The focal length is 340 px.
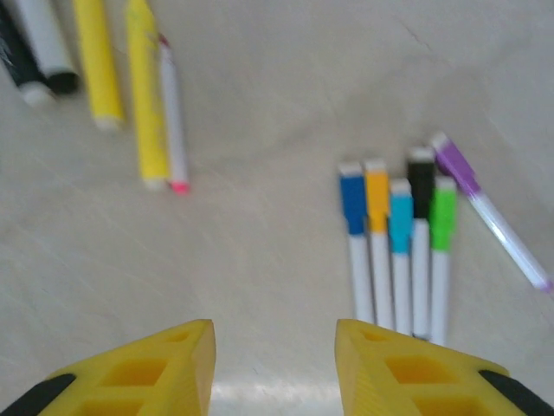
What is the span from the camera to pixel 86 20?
0.178m

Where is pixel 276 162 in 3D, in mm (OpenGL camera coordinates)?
(3, 27, -199)

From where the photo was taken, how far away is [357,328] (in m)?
0.082

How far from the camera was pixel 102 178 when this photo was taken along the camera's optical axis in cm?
19.6

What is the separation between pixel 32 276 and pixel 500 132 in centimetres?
29.0

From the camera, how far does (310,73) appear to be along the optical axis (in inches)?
7.75

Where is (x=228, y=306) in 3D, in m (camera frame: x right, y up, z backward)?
(-0.026, -0.057, -0.201)

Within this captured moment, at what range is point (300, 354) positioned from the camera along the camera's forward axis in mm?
204

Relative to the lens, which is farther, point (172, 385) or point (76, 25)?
point (76, 25)

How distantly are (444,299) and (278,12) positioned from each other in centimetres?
19.3

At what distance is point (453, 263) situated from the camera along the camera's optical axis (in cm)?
20.4

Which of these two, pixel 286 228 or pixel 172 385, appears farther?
pixel 286 228

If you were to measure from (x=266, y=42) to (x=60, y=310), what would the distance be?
0.198 metres

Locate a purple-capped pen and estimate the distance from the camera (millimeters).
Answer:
[489,213], 195 millimeters

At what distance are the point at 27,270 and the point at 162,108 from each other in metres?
0.124

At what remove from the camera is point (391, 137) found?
0.656 ft

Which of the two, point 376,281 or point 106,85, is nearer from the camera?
point 106,85

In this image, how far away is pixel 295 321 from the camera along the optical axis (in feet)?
0.665
